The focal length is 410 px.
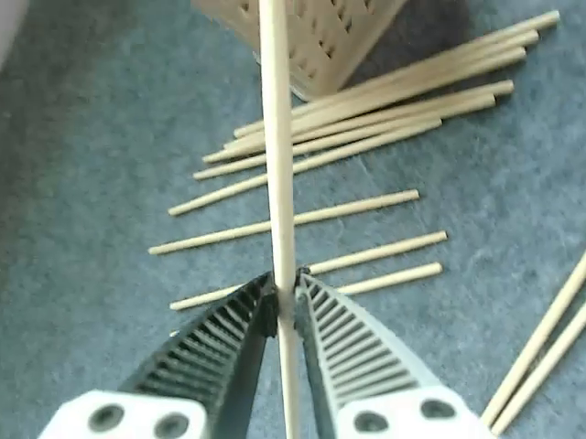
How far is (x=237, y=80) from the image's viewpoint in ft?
0.93

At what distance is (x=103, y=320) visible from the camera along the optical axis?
0.33 m

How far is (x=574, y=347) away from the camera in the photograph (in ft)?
0.68

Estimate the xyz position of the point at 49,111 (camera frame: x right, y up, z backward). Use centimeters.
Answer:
(-20.7, 9.1, -35.3)

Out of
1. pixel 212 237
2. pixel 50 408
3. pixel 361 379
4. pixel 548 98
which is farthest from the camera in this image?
pixel 50 408

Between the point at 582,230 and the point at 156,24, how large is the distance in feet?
1.01

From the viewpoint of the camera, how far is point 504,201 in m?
0.22

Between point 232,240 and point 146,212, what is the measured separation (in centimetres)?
7.7

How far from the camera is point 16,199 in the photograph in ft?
1.21

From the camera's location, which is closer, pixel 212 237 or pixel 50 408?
pixel 212 237

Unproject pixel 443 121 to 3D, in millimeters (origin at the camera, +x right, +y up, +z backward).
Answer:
(85, 55, -233)

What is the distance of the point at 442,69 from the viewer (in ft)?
0.76

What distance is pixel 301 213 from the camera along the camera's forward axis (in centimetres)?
26.5

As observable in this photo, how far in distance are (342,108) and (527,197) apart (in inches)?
4.47

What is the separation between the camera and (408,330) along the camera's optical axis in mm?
239

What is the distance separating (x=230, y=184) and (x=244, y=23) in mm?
128

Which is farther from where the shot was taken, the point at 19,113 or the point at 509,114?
the point at 19,113

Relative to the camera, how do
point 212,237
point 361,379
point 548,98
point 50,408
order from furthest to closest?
point 50,408, point 212,237, point 548,98, point 361,379

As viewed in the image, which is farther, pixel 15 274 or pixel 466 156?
pixel 15 274

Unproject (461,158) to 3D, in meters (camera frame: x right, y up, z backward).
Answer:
(0.093, 0.033, -0.230)

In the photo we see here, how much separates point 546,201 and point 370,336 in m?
0.17

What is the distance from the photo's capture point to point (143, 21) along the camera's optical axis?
31.3 cm

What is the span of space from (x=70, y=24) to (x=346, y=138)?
0.26m
